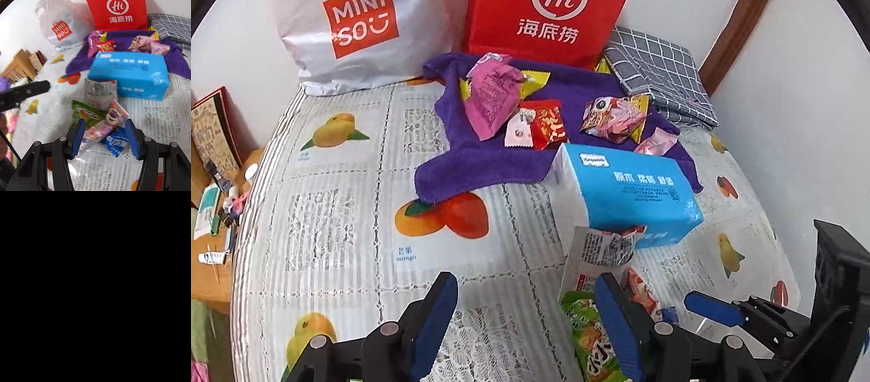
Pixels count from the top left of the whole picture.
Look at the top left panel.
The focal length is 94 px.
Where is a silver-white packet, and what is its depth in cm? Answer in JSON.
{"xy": [99, 94], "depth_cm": 17.0}
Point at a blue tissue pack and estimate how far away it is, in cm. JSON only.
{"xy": [129, 75], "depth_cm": 15.2}
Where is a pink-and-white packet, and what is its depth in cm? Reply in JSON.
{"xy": [103, 127], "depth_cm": 13.7}
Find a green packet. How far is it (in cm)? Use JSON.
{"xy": [85, 113], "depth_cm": 16.2}
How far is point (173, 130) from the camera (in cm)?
13.3
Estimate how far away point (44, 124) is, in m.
0.202
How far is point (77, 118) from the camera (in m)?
0.163
